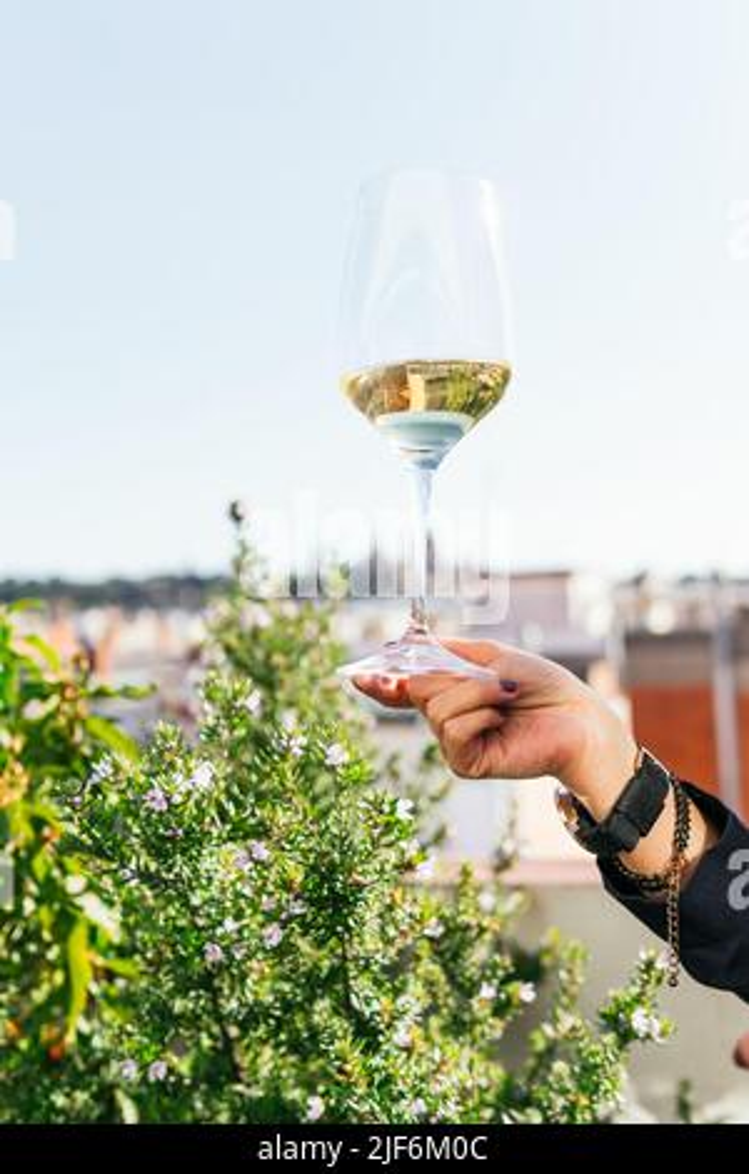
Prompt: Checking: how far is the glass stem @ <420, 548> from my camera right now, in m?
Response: Around 1.047m.

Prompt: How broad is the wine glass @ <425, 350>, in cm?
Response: Around 7.3cm.

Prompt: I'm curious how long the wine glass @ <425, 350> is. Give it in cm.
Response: Around 22.3cm.

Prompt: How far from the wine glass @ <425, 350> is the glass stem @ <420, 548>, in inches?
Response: Around 3.8in.

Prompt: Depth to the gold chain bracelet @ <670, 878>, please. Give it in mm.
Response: Around 1089mm.

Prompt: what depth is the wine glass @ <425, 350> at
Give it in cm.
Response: Around 100.1cm.

